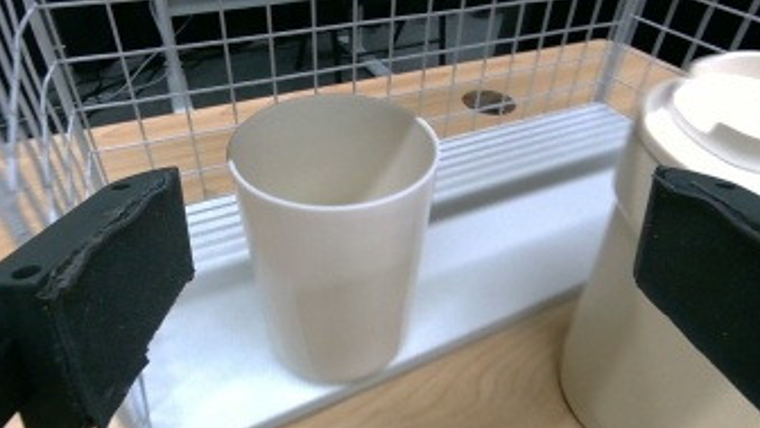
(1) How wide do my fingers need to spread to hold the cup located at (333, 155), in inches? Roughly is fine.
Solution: My estimate is 2 in.
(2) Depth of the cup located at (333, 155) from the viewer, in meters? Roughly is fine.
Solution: Looks like 0.21 m.
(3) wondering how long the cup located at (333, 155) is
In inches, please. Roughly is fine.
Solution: Around 5 in long.
